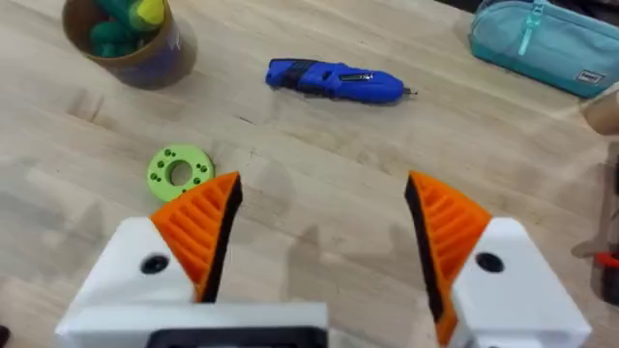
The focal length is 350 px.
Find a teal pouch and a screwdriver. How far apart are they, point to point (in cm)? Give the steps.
Teal pouch: at (536, 38), depth: about 52.4 cm
Screwdriver: at (336, 81), depth: about 52.1 cm
Gap in the image plane: about 30.5 cm
Depth gap = 52.4 - 52.1 = 0.3 cm
Total distance = sqrt(gap in the image plane^2 + depth gap^2) = sqrt(30.5^2 + 0.3^2) = 30.5 cm
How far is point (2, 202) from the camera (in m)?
0.506
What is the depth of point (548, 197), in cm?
54.1
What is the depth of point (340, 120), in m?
0.554
